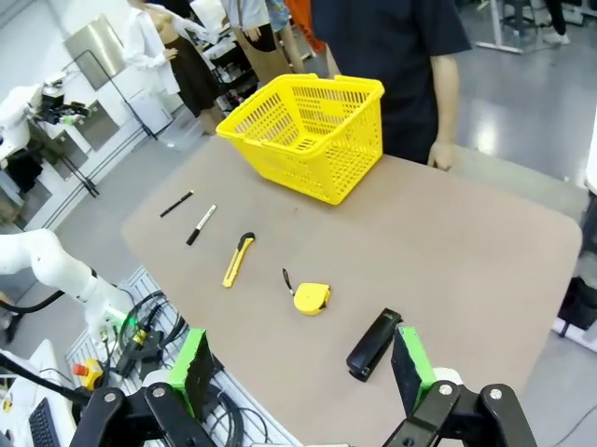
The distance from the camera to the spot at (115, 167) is 3.88 meters.
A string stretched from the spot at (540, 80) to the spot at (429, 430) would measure 3.12 meters.
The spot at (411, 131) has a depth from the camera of 0.89 meters.
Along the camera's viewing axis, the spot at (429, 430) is 0.07 meters out.
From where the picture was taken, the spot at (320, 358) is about 0.54 meters away.
